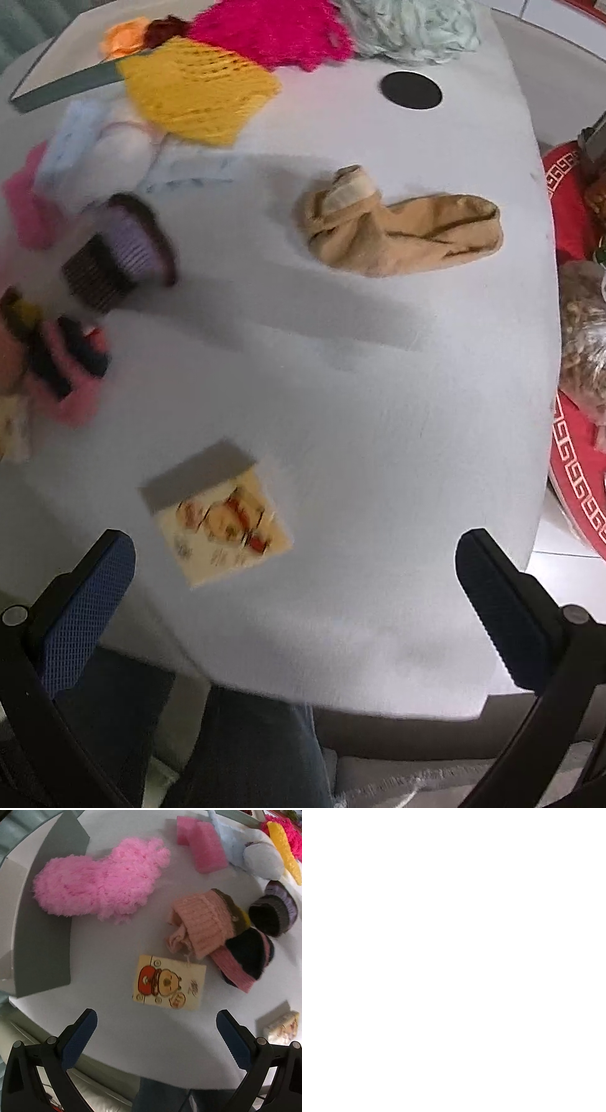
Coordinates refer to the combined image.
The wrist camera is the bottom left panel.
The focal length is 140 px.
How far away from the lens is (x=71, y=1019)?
18.8 cm

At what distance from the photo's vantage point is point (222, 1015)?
3.50 inches

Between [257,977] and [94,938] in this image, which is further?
[94,938]

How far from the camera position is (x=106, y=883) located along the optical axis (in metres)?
0.135

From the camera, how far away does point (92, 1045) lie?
0.184 meters

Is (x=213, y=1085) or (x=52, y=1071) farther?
(x=213, y=1085)

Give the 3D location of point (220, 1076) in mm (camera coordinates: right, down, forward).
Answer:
(122, 201, 169)

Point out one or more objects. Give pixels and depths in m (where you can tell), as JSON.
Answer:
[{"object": "grey box", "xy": [38, 926]}, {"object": "fluffy pink sock", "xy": [98, 884], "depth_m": 0.133}, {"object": "card", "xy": [169, 983]}]

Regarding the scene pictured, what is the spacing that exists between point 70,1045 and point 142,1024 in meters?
0.129

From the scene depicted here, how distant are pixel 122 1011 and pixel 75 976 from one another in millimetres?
86

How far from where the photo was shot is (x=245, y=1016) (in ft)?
0.553

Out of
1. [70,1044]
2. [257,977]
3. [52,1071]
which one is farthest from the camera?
[257,977]

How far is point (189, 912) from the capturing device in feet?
0.398

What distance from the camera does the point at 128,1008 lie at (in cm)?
18.2

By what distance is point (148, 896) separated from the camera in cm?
18.5

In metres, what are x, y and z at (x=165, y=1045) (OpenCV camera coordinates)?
(0.019, 0.117, 0.175)

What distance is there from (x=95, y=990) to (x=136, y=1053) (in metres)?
0.110

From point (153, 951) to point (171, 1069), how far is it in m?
0.181
